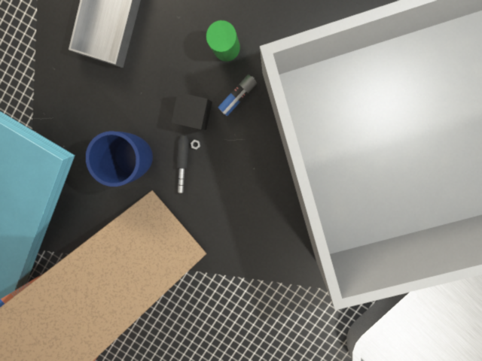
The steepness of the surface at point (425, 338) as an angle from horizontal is 0 degrees.
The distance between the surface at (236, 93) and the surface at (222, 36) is 6.3 centimeters.
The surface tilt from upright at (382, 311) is 1 degree.
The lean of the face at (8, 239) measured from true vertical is 77 degrees.
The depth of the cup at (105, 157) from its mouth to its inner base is 5.6 centimeters.
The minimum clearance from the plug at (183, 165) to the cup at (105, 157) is 2.9 centimeters.
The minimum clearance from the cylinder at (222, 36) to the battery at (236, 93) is 2.5 centimeters.
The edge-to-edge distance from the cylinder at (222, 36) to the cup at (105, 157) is 12.3 centimeters.
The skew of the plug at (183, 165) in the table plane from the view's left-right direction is 86 degrees.
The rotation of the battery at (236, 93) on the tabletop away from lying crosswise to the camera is 47 degrees.
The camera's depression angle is 82 degrees.
